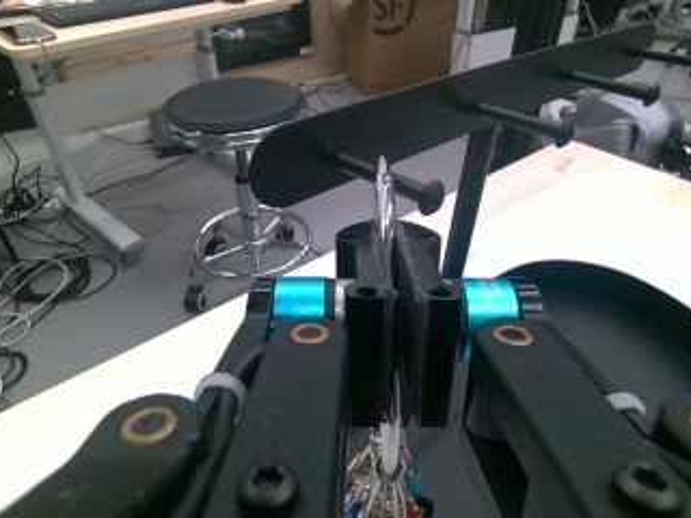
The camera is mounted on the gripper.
The black hanging bar at x=489, y=102 is less than 44 cm from camera, true? Yes or no?
=> yes
How far is the surface at x=72, y=39 from the black hanging bar at x=489, y=102? Use centimeters.
=> Around 111.4 cm, point to point.
how far is the surface at x=122, y=186 from the surface at x=173, y=288 in real life
Use centimeters.
=> It comes to 68.1 cm.
